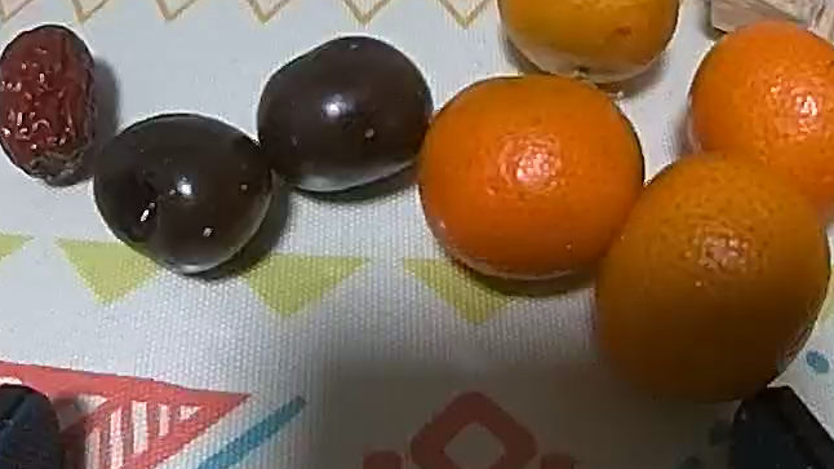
For a two-finger grasp, how wide is the orange @ (529, 168)? 3.2 cm.
Q: distance between the wrinkled red date @ (49, 70) and the orange @ (529, 168)? 8.8 cm.
For a two-finger grasp, how wide is the dark round fruit @ (185, 186)? 2.8 cm.
Which of the orange @ (529, 168) and the wrinkled red date @ (49, 70) is at the greater distance from the camera? The wrinkled red date.
